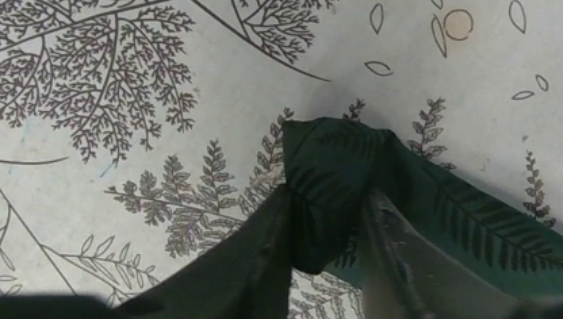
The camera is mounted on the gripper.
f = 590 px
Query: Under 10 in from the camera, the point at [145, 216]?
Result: yes
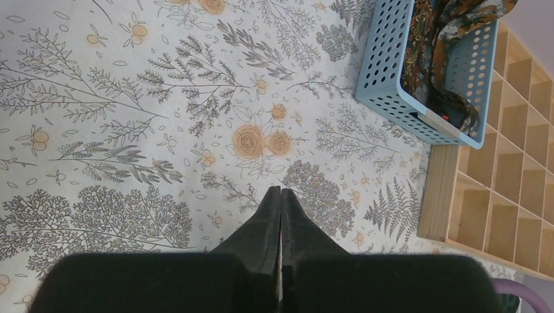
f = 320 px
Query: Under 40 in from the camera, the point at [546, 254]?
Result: yes
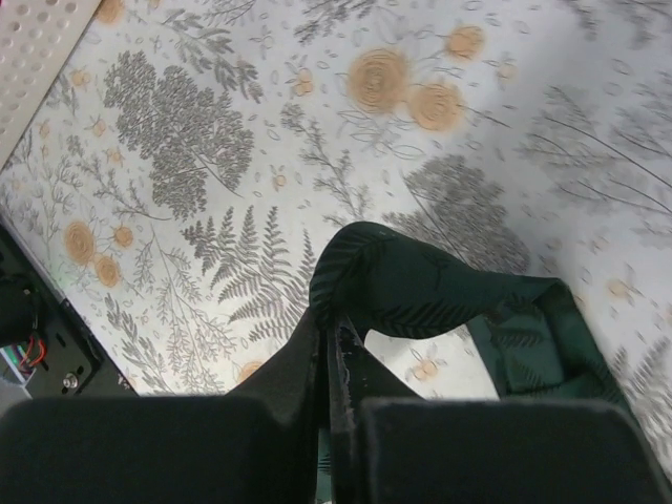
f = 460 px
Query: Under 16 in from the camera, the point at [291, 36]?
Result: yes
